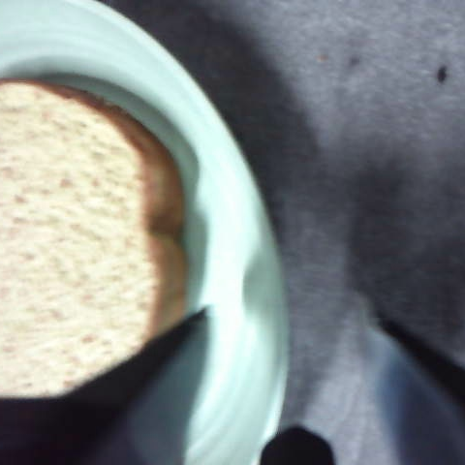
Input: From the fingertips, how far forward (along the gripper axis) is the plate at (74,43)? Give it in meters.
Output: 0.042
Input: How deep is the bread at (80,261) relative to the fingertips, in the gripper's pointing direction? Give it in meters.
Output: 0.018
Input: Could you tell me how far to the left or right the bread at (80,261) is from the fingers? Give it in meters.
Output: left 0.070
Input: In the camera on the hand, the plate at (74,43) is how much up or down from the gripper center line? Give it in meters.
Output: up 0.078
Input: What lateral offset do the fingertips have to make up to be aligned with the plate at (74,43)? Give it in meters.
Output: left 0.071
